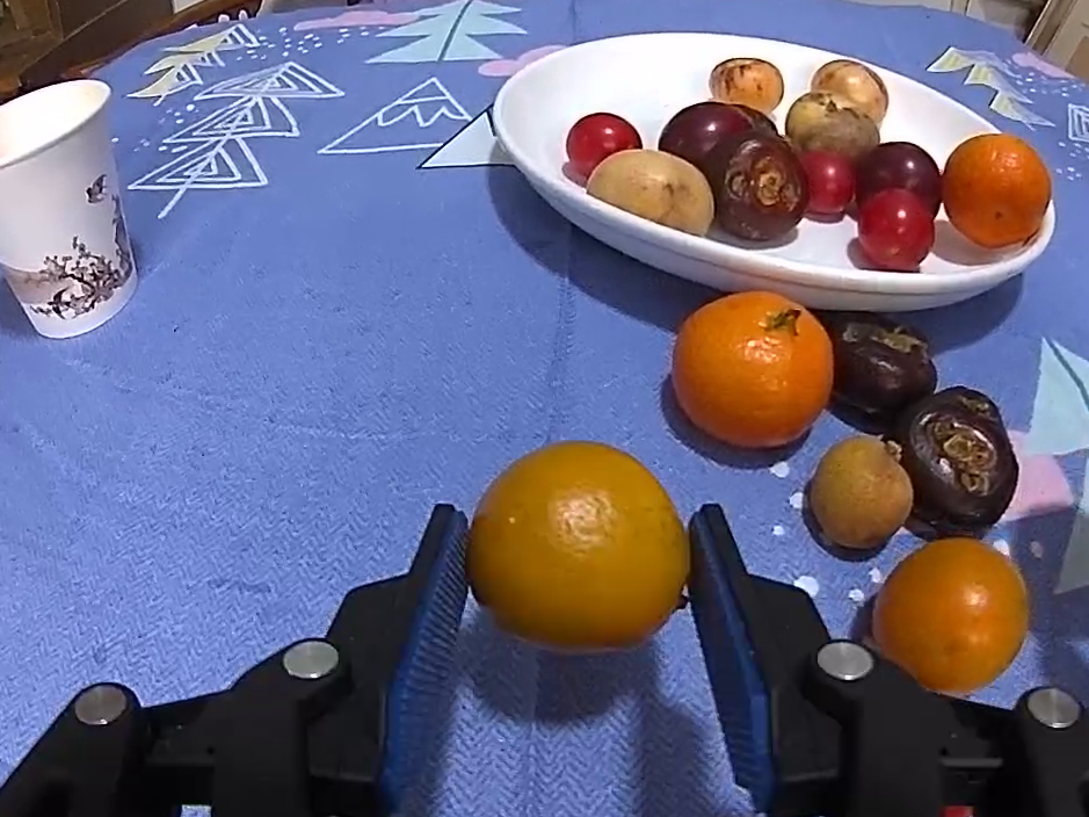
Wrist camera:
Q: How far would I have to move to get from the paper cup at (48, 208) to the table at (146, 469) in a straight line? Use a full sentence.
A: A string stretched from the paper cup to the table would measure 10.1 centimeters.
Q: is the yellow-orange citrus thinner than 8 centimeters across
(Y/N)
A: Y
Q: Which sits closer to the camera, the table or the yellow-orange citrus, in this frame? Use a full sentence.
A: From the camera's viewpoint, the closer of the table and the yellow-orange citrus is the yellow-orange citrus.
